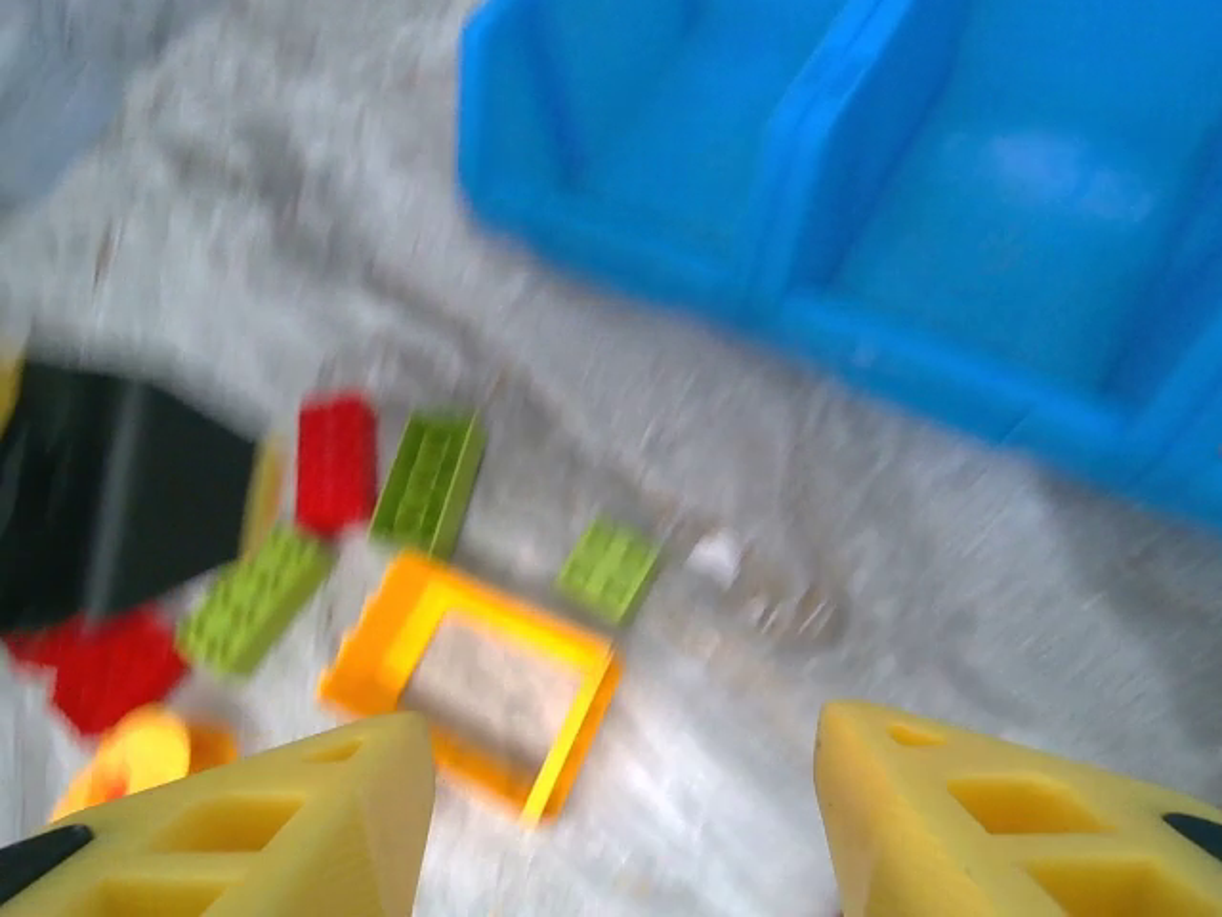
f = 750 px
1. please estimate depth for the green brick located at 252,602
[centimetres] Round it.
It's about 31 centimetres away.
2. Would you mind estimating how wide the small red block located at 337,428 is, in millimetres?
Just about 34 millimetres.
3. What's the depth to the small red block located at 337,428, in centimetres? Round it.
Depth: 34 centimetres.
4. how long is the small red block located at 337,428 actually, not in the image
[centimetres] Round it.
About 6 centimetres, I think.
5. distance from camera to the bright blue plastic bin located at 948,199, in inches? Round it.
About 14 inches.
